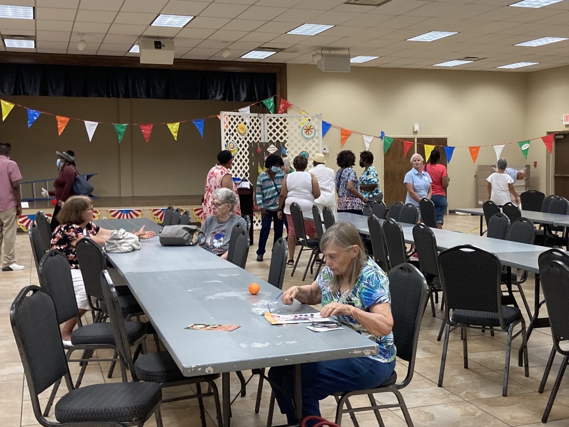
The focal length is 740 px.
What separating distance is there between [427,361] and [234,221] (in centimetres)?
175

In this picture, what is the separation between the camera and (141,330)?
13.1ft

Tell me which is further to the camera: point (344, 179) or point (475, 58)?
point (475, 58)

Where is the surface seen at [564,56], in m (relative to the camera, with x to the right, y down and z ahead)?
(5.11, -2.86, 13.02)

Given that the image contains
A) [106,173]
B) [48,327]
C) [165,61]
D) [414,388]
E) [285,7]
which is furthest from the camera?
[106,173]

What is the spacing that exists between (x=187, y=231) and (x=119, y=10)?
4309 millimetres

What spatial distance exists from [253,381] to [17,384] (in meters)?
1.38

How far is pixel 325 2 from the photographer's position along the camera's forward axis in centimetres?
846

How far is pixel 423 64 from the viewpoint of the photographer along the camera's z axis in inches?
556

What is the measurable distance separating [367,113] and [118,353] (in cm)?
1163

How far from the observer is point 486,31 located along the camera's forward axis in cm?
1033

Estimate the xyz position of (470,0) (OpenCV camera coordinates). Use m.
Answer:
(2.14, -2.45, 8.29)

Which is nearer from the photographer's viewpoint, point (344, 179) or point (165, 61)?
point (344, 179)

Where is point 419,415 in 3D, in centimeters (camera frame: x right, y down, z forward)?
(70, 104, 377)

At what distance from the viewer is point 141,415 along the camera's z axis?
277cm

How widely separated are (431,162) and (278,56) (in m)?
3.82

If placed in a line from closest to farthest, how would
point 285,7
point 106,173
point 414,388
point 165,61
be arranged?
point 414,388 < point 285,7 < point 165,61 < point 106,173

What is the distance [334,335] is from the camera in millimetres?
2759

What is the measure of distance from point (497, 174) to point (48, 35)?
6662 mm

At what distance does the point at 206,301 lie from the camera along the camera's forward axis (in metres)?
3.43

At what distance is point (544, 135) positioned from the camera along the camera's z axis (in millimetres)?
15134

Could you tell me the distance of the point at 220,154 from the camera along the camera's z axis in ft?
26.4

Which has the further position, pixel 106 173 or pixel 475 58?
pixel 106 173
